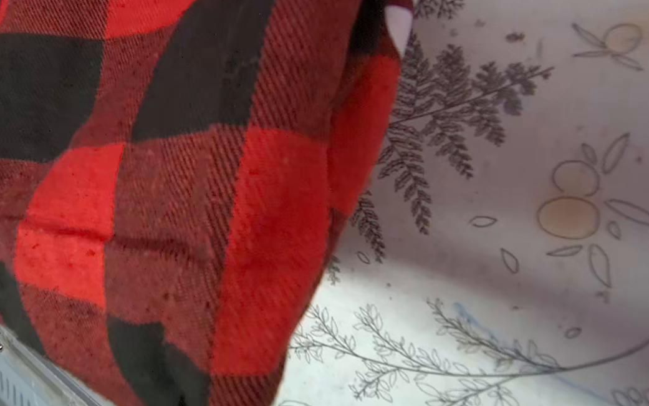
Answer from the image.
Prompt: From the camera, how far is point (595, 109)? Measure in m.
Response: 0.128

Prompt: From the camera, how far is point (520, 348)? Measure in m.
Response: 0.145

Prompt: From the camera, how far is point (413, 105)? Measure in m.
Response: 0.144

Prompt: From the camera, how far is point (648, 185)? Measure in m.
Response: 0.127

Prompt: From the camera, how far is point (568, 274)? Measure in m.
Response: 0.137

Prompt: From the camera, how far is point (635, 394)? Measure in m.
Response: 0.137

